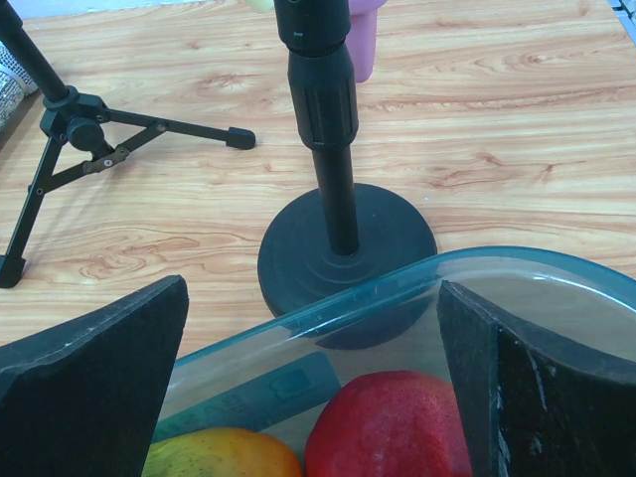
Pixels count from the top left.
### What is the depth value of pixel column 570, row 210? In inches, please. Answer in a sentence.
Looking through the camera, pixel column 570, row 210 is about 10.5 inches away.

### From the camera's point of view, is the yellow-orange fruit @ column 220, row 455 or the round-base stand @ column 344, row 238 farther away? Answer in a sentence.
For the round-base stand @ column 344, row 238 versus the yellow-orange fruit @ column 220, row 455, the deeper object is the round-base stand.

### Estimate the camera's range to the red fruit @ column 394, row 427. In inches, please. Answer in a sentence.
Along the camera's viewing axis, the red fruit @ column 394, row 427 is 5.7 inches out.

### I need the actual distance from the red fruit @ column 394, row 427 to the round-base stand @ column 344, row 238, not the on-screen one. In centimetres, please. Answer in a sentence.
In the real scene, the red fruit @ column 394, row 427 and the round-base stand @ column 344, row 238 are separated by 11.1 centimetres, point to point.

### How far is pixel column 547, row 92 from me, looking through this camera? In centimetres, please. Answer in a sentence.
The z-distance from the camera to pixel column 547, row 92 is 32.8 centimetres.

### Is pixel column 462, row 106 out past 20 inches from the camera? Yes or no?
no

